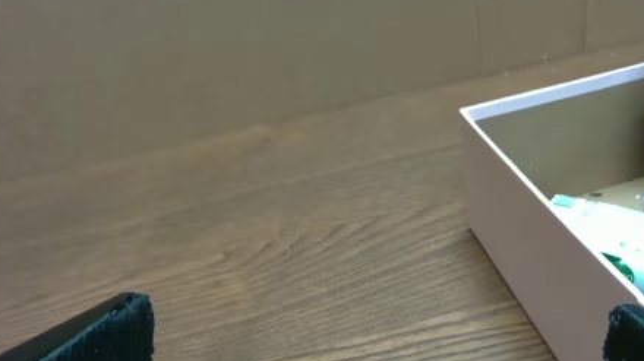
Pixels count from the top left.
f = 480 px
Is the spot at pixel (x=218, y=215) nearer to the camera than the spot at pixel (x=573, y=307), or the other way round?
The spot at pixel (x=573, y=307) is closest.
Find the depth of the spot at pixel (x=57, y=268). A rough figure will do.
It's 46 cm away.
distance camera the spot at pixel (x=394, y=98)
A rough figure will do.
About 61 cm.
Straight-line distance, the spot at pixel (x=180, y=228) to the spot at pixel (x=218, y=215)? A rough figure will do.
Around 4 cm.
